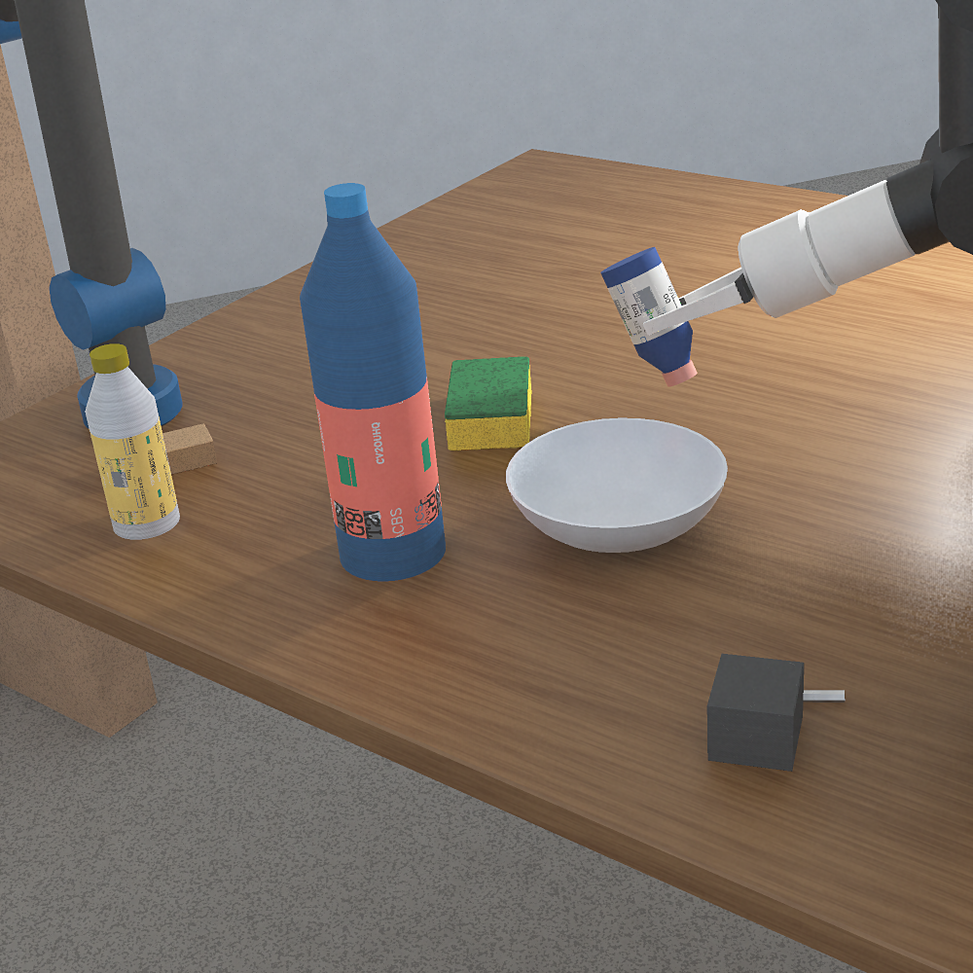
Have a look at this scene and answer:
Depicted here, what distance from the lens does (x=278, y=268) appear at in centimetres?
426.5

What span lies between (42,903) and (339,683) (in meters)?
1.345

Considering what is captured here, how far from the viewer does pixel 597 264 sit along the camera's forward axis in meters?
1.766

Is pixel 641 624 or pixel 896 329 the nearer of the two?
pixel 641 624

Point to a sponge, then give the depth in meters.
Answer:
(488,404), 1.395 meters

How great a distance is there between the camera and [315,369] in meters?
1.153

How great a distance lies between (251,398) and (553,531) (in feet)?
1.506

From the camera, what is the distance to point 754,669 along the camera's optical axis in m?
1.011

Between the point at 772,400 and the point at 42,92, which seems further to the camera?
the point at 772,400

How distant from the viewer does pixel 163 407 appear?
148.7cm

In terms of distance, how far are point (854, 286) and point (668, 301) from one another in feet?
1.182

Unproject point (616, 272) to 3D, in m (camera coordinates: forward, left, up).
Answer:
(1.375, -0.117, 0.192)

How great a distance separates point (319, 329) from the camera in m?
1.126

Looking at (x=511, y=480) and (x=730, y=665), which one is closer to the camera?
(x=730, y=665)

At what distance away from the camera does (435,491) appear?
3.999ft

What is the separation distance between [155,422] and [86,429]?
25.2 centimetres

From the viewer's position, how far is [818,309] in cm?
160.7

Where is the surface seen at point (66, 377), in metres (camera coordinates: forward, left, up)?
(2.310, 0.634, 0.165)
